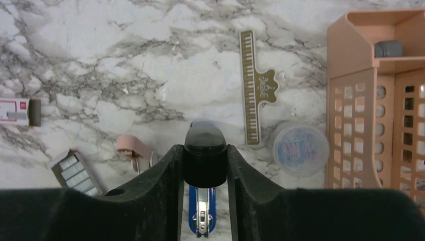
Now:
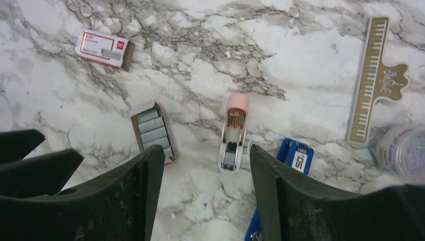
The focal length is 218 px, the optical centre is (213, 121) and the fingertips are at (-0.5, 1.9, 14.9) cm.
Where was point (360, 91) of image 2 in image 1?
[245, 99]
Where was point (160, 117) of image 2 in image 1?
[78, 161]
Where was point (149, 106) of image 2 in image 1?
[65, 154]
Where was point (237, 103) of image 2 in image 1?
[122, 144]
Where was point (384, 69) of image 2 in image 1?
[259, 76]
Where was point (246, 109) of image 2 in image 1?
[133, 147]
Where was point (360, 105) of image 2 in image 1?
[248, 112]
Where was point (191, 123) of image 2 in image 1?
[109, 159]
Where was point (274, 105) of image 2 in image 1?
[177, 127]
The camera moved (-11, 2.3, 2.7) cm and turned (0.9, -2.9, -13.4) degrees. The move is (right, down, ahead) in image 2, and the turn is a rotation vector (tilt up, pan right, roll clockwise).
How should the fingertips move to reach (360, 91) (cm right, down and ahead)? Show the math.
Same point in image 1: (245, 99)
Lens distortion: small
Corrected for the turn = (245, 99) rotated by (-0.9, 2.9, 13.4) degrees = (260, 112)
Parallax in x = 260 - 360 = -100 px
Pixels from centre = 260 - 213 = 47 px
Depth = (focal length * move right - pixels from centre * move ahead) / parallax = (218 * (-11) - 47 * 2.7) / (-100) = (-2398 - 126.9) / (-100) = -2524.9 / (-100) = 25.2 cm
Right of the camera: about 17.1 cm
Down from the camera: about -3.6 cm
From the fingertips = (right, down, depth) - fingertips = (17.1, -3.6, 25.2) - (-0.5, 1.9, 14.9) = (17.6, -5.5, 10.3) cm
Would the fingertips close on that exact spot? no
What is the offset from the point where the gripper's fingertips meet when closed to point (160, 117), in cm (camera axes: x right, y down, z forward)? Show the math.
Same point in image 1: (78, 161)
Lens distortion: small
Corrected for the turn = (78, 161) rotated by (-0.9, 2.9, 13.4) degrees = (87, 133)
Parallax in x = 87 - 160 = -73 px
Pixels from centre = 87 - 213 = -126 px
Depth = (focal length * move right - pixels from centre * move ahead) / parallax = (218 * (-11) - (-126) * 2.7) / (-73) = (-2398 - (-340.2)) / (-73) = -2057.8 / (-73) = 28.2 cm
Right of the camera = (x - centre x) * depth / focal length = (160 - 213) * 28.2 / 218 = -6.9 cm
Down from the camera = (y - centre y) * depth / focal length = (117 - 121) * 28.2 / 218 = -0.5 cm
From the fingertips = (right, down, depth) - fingertips = (-6.9, -0.5, 28.2) - (-0.5, 1.9, 14.9) = (-6.4, -2.4, 13.3) cm
Would the fingertips close on that exact spot? no
